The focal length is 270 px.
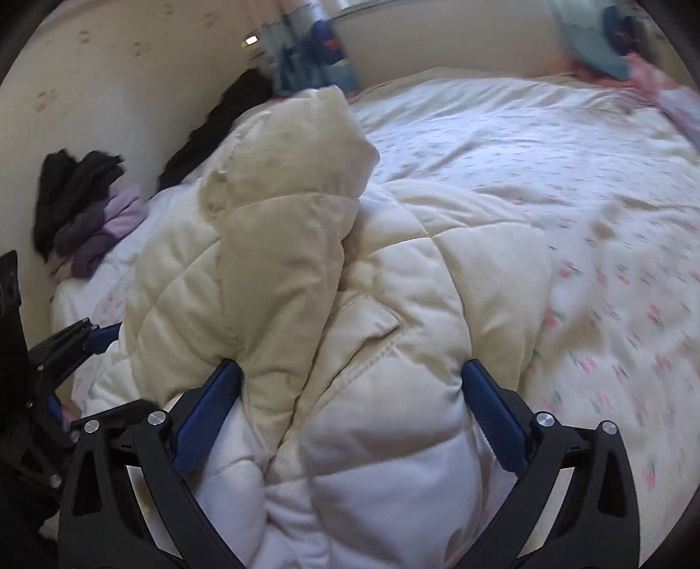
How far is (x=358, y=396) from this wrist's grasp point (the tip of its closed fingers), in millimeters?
40

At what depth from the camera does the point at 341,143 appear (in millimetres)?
109

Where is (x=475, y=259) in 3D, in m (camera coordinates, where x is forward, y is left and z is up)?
(0.123, -0.063, 0.013)

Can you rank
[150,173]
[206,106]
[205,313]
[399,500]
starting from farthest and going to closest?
[206,106]
[150,173]
[205,313]
[399,500]

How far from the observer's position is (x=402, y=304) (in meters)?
0.11

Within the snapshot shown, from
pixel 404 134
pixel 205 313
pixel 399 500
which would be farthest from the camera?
pixel 404 134

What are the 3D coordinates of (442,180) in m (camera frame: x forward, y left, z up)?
(0.334, -0.129, 0.144)

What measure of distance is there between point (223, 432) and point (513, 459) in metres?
0.10

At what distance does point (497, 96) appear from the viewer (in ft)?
1.58

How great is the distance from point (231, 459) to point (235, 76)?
151.1cm

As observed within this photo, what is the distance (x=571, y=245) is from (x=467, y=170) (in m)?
0.20

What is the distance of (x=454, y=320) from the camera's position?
10.4 centimetres

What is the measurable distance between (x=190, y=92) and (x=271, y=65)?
17.48 inches

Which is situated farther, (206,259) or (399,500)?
(206,259)

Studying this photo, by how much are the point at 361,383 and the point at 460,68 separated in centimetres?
109.8

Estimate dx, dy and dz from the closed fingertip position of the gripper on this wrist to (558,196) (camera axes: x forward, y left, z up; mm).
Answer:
(109, -253, 143)

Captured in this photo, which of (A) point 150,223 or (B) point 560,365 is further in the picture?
(A) point 150,223

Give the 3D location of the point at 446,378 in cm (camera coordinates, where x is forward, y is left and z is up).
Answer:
(9.4, -3.8, -3.6)

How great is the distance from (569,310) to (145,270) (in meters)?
0.26

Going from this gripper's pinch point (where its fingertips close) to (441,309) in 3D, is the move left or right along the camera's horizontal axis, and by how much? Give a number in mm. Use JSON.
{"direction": "right", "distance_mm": 37}

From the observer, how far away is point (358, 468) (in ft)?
0.27

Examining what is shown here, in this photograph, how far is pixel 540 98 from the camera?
0.41 metres

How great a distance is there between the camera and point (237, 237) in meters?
0.10

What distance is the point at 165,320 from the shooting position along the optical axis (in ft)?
0.32

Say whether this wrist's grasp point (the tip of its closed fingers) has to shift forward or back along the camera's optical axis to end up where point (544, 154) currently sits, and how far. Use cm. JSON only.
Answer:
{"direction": "forward", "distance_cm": 17.9}

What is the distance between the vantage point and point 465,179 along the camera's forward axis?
318 millimetres

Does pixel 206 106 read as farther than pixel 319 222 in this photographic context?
Yes
